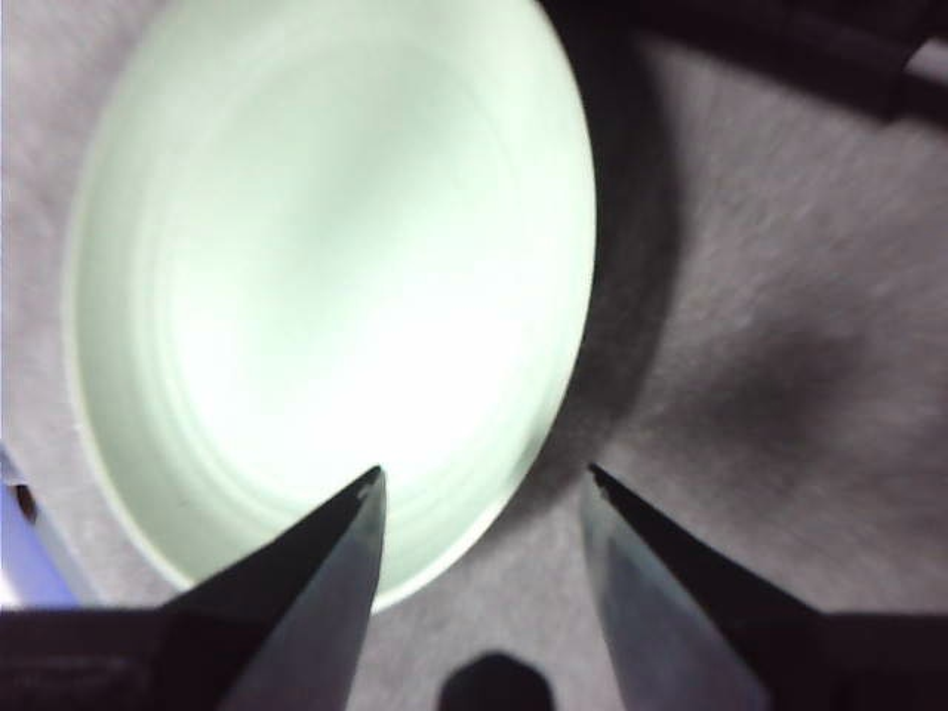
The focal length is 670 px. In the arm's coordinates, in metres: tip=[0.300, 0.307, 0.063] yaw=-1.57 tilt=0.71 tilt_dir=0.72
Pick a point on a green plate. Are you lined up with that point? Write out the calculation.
Green plate: pixel (328, 283)
Going straight down, the gripper lands at: (588, 498)
Error right in the image: about -0.081 m
Error up in the image: about 0.063 m
Image right, in the arm's axes = (cos(yaw), sin(yaw)) = (cos(-1.57), sin(-1.57)) = (0.001, -1.000)
Image up, in the arm's axes = (-sin(yaw), cos(yaw)) = (1.000, 0.001)
Move = error right * image right + error up * image up = -0.081 * (0.001, -1.000) + 0.063 * (1.000, 0.001) = (0.063, 0.081) m
Target = tip + move = (0.300, 0.307) + (0.063, 0.081) = (0.363, 0.388) m
Distance to move = sqrt(0.063^2 + 0.081^2) = 0.103 m
Lined up (within 0.02 m)? 0.103 >= 0.02, so no
